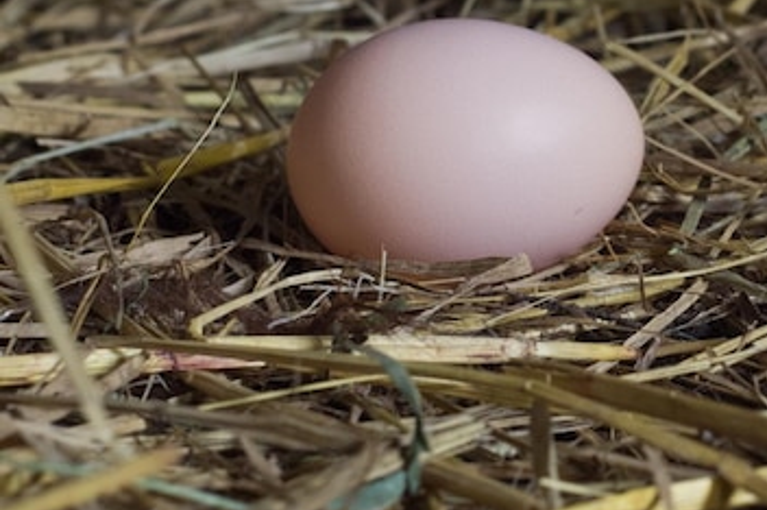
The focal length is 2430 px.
Find the real distance, not the image one, between the egg at column 465, row 147 and pixel column 432, row 120. In centimeters, please. Leave out the unit. Answer: 0.6
is pixel column 288, row 20 nearer to camera compared to pixel column 759, row 478 Answer: no
Range to the egg at column 465, row 147 (centimeters)? Leave out the unit. Answer: 37.5
Compute the depth of pixel column 432, row 120 in camera coordinates. In centimeters, please. Leave out the unit. Answer: 37.5
In this picture, how far from the camera is pixel column 615, row 112 (centimeters)? Leave out the unit. Answer: 38.9
Measure how far pixel column 615, row 112 and pixel column 288, row 20 are from each other. In centimeters, please. Leave out the unit. Answer: 12.7
